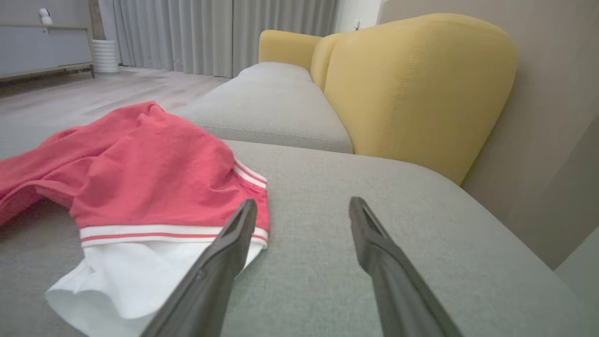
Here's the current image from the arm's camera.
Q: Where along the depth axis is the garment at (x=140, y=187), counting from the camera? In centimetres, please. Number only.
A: 22.4
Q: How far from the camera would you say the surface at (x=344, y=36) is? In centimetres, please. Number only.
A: 129.7
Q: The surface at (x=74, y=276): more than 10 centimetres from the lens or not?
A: yes
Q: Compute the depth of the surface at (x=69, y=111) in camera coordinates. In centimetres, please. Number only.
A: 153.2
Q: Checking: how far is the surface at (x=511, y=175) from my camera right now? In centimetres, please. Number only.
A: 54.6
